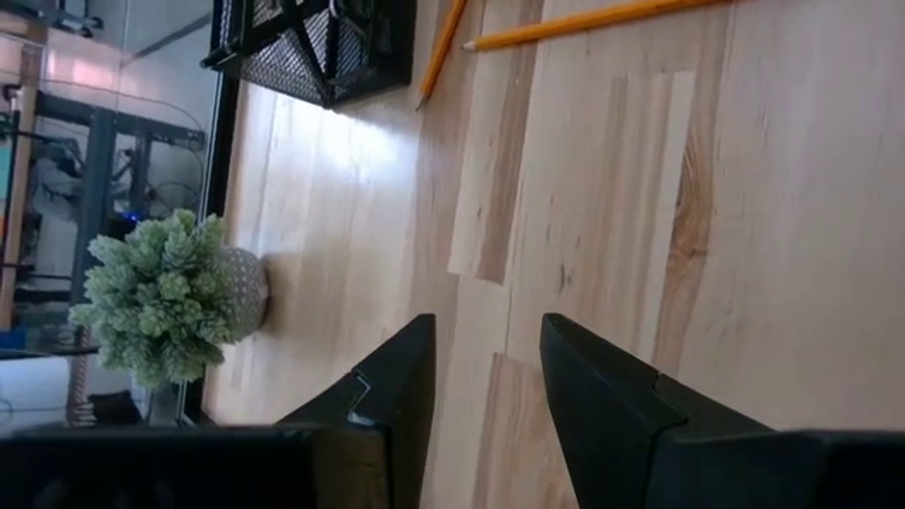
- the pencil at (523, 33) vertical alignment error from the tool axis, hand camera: 87 millimetres up
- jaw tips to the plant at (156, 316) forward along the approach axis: 215 millimetres
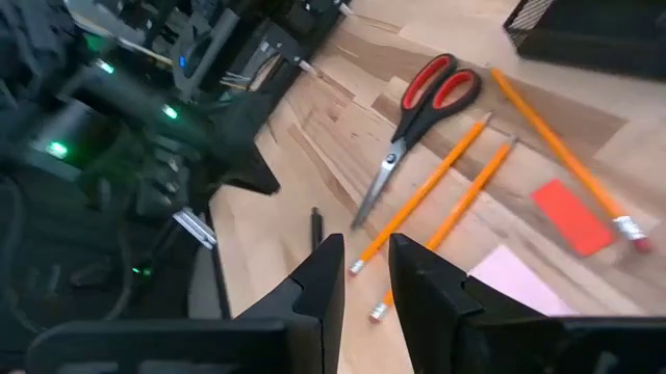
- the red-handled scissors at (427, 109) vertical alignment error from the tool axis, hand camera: 12 millimetres up
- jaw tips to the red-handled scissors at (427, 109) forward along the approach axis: 231 millimetres
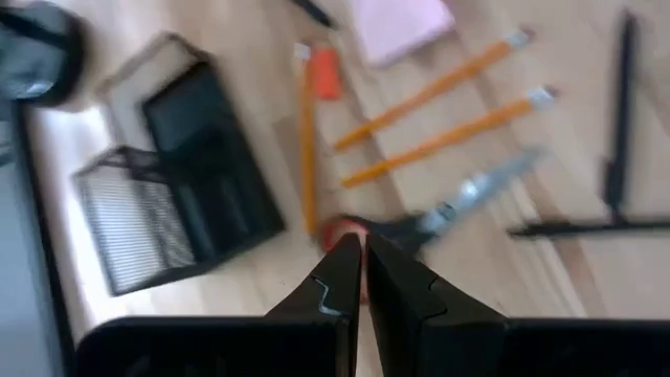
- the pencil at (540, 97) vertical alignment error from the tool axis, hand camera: 36 millimetres up
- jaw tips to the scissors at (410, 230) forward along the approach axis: 143 millimetres
